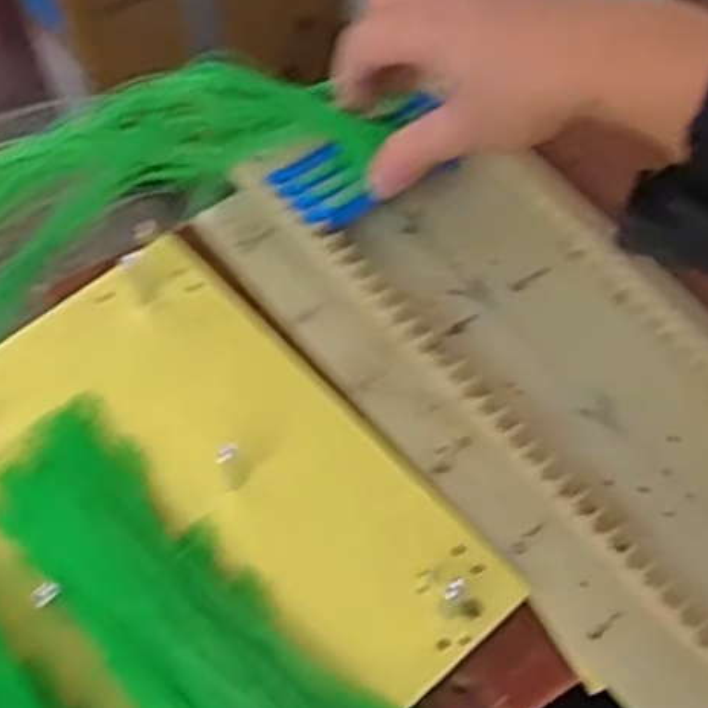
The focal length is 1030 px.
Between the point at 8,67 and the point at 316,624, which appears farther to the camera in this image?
the point at 8,67

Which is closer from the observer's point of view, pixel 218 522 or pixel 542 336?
pixel 218 522

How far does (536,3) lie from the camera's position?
436mm

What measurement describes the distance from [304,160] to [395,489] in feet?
0.56

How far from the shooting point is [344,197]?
50.4 centimetres

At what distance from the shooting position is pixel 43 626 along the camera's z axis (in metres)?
0.41

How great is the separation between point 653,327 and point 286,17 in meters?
1.05

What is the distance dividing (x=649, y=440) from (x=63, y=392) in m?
0.27

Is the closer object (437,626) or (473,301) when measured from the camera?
(437,626)

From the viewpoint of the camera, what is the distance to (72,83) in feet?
4.51

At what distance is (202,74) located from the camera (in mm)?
495

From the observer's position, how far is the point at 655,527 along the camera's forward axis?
44.6cm

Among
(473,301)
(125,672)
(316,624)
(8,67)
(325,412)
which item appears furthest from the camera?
(8,67)

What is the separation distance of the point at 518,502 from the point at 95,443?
184 millimetres

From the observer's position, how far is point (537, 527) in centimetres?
44.0

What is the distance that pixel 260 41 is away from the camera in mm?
1432

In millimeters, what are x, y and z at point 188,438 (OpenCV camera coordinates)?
(-73, 38, 456)

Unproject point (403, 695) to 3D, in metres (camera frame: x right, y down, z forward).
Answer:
(0.020, 0.136, 0.401)

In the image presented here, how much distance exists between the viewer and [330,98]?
1.714 feet

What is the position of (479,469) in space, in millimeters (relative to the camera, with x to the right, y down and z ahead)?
(56, 51, 455)

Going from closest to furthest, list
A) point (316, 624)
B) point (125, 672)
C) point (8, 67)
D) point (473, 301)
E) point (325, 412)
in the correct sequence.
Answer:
point (125, 672) → point (316, 624) → point (325, 412) → point (473, 301) → point (8, 67)

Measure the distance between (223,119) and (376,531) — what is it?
21.1cm
